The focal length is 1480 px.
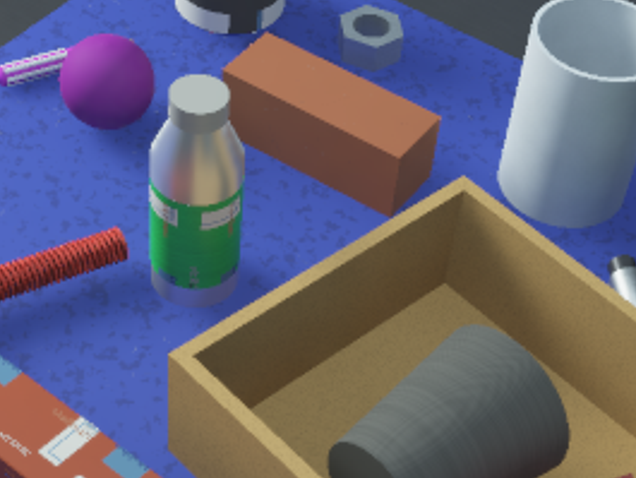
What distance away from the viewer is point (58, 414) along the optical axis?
705mm

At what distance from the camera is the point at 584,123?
0.82 m

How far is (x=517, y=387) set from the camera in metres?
0.68

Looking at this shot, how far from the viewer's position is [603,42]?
2.871ft

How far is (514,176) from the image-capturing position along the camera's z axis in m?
0.88

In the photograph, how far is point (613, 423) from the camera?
774 millimetres

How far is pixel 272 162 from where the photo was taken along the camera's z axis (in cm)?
90.0

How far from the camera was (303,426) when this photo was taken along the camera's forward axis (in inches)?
29.80

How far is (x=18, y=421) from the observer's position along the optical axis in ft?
2.30
